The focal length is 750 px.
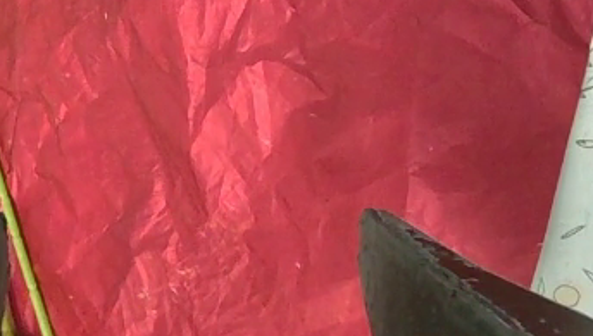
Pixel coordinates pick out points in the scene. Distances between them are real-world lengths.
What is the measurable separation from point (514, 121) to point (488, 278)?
18.5cm

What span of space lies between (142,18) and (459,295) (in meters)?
0.264

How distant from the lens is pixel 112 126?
1.175 ft

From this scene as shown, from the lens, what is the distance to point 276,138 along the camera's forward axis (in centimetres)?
31.9

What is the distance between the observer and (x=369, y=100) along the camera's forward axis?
30.1 centimetres

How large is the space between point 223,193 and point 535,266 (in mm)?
130

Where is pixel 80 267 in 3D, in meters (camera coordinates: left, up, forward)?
(0.111, -0.051, 0.373)

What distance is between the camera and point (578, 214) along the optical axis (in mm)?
282

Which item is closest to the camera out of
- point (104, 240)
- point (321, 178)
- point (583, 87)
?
point (583, 87)

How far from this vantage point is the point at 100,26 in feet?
1.148

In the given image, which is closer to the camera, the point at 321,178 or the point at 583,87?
the point at 583,87

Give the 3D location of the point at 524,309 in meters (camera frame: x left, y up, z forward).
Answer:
(-0.028, -0.017, 0.098)

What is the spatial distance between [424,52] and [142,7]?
129 millimetres

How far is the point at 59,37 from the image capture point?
364mm

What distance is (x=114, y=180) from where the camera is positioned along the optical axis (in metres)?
0.361

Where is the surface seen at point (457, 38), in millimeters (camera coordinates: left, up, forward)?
(-59, 49, 288)

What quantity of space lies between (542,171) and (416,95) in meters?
0.052

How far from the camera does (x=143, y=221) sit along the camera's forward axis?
35.5 centimetres

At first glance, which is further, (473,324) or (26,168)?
(26,168)

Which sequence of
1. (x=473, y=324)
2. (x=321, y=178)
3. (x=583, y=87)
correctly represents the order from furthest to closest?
1. (x=321, y=178)
2. (x=583, y=87)
3. (x=473, y=324)

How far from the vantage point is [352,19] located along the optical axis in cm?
30.0

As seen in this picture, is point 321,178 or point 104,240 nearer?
point 321,178

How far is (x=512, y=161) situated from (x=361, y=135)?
0.186 feet
